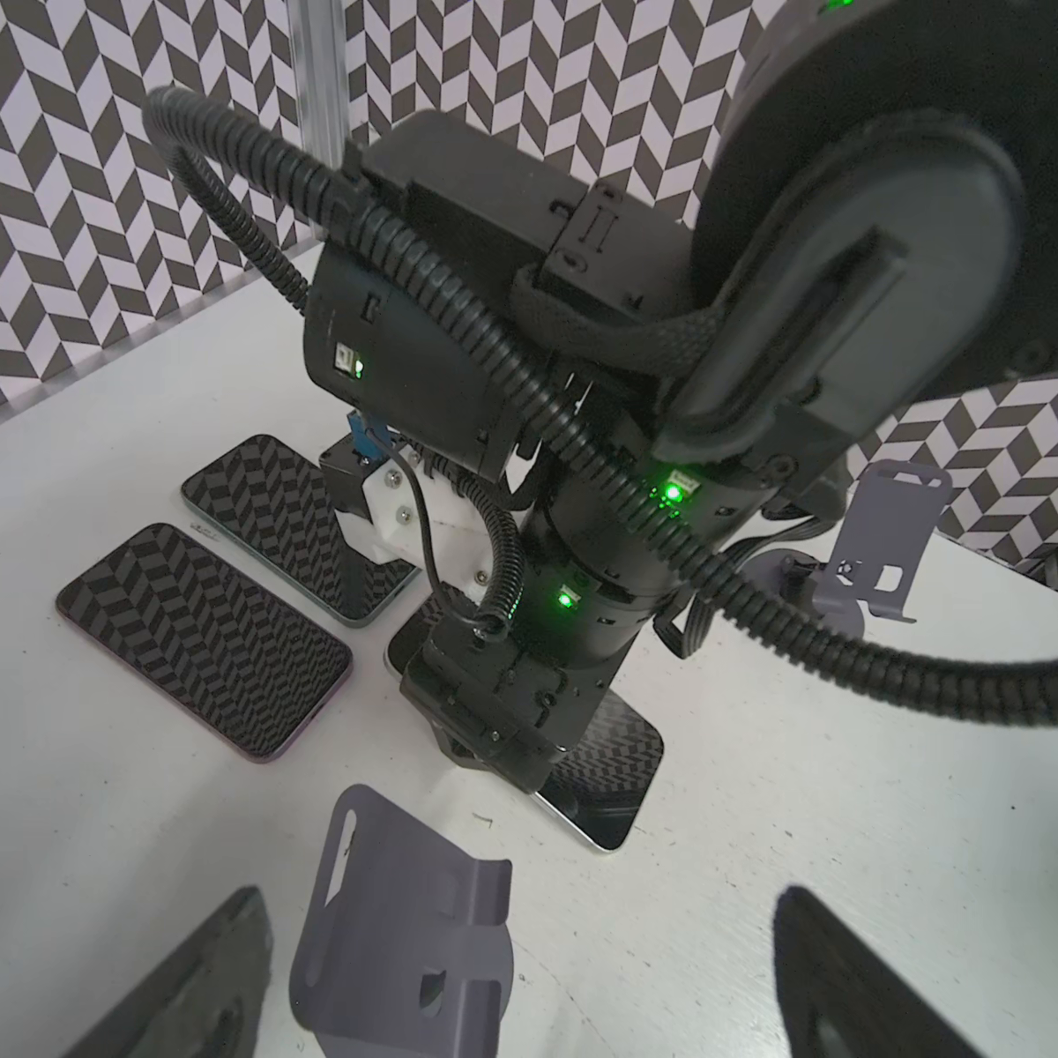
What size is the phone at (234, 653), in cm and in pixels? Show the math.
Physical size ≈ 14.8 cm
Edges: (106, 555), (314, 715)
Apparent size = √((314 - 106)² + (715 - 555)²) = 262 px
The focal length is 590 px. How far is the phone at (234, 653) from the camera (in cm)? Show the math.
Depth = focal length · physical size / apparent size = 590 · 14.8 / 262 = 33.3 cm
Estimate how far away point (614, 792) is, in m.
0.30
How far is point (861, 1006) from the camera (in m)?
0.07
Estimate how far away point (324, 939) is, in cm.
15.8
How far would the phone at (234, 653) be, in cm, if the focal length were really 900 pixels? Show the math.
Depth = focal length · physical size / apparent size = 900 · 14.8 / 262 = 50.8 cm
